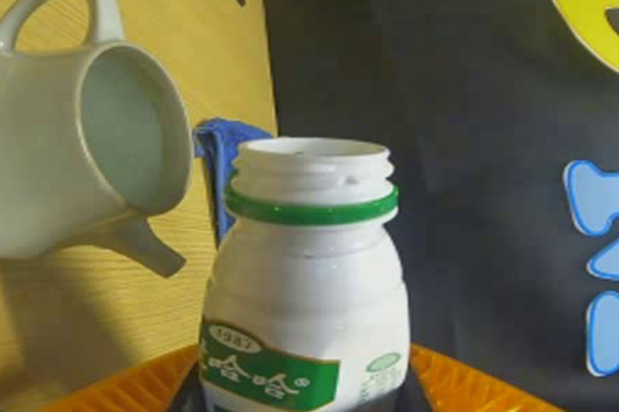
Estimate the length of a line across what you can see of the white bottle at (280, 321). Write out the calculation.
True span ≈ 5.3 cm
Endpoints: (201, 321), (409, 321)
Span in pixels = 409 - 201 = 208 px
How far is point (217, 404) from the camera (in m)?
0.119
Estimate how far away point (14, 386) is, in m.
0.140
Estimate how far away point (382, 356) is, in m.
0.107
